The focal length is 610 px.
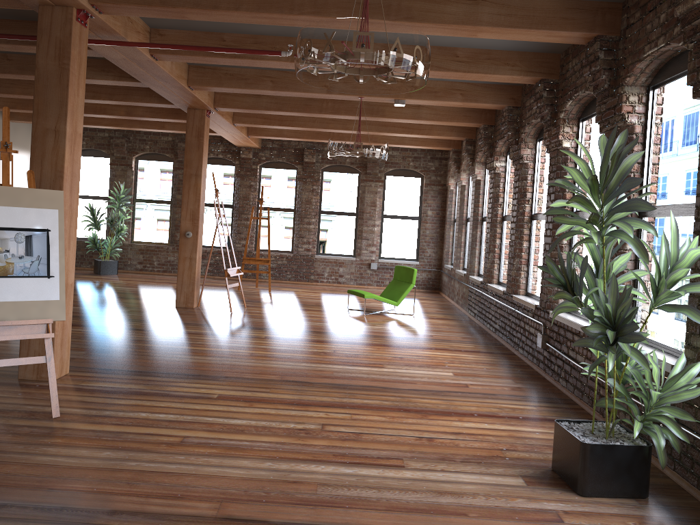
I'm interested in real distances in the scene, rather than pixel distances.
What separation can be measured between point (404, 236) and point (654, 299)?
10996 millimetres

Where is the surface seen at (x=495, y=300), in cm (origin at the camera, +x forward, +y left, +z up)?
(860, -206, -94)

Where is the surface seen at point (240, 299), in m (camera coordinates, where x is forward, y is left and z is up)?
(10.74, 1.93, -1.16)

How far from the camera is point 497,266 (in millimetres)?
9224

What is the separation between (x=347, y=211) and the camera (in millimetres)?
14373

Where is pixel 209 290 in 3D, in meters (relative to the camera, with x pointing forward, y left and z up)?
(11.83, 2.74, -1.09)

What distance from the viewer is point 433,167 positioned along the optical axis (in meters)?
14.1

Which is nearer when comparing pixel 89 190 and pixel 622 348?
pixel 622 348

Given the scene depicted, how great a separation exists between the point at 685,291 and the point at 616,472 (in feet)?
3.68

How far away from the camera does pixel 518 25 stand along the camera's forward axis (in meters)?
4.92

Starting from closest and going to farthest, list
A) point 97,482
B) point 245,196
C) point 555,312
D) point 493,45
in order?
1. point 97,482
2. point 555,312
3. point 493,45
4. point 245,196

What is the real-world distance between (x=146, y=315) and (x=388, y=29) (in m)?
6.47

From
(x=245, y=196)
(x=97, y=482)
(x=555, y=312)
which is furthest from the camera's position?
(x=245, y=196)

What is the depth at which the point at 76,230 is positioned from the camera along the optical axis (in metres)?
5.24

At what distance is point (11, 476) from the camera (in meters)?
3.22

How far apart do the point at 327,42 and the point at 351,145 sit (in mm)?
4306

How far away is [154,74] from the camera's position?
23.5 feet

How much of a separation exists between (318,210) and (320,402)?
9.66 metres

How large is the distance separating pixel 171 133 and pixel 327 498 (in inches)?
483

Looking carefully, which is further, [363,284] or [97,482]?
[363,284]

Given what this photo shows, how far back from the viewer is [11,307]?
409 cm

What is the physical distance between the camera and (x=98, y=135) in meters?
14.2

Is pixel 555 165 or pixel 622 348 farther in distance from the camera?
pixel 555 165
